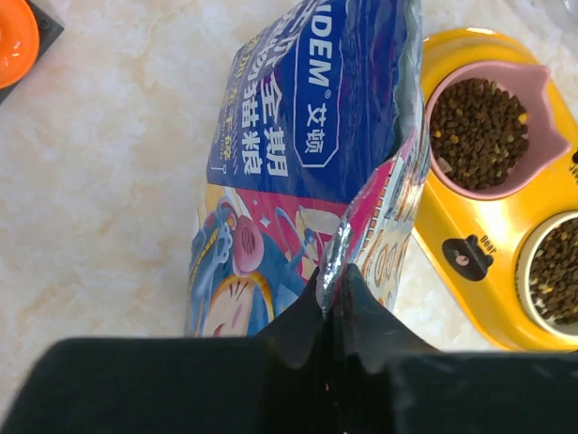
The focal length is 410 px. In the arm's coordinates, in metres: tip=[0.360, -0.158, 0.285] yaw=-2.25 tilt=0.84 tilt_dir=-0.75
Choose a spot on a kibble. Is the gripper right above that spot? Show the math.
Kibble: pixel (479, 131)
Spot straight below the gripper: (316, 231)
Gap right in the picture ~ 0.152 m
Gap up in the picture ~ 0.097 m
Picture right, in the arm's axes = (cos(yaw), sin(yaw)) = (cos(-2.25), sin(-2.25)) = (-0.628, -0.778)
Picture up, in the arm's axes = (-sin(yaw), cos(yaw)) = (0.778, -0.628)
Move = gap right * picture right + gap up * picture up = 0.152 * (-0.628, -0.778) + 0.097 * (0.778, -0.628) = (-0.020, -0.179) m
New position = tip + move = (0.360, -0.158) + (-0.020, -0.179) = (0.340, -0.337) m
Length of the move = sqrt((-0.020)**2 + (-0.179)**2) = 0.180 m
Lined up (within 0.02 m)? 0.180 >= 0.02, so no
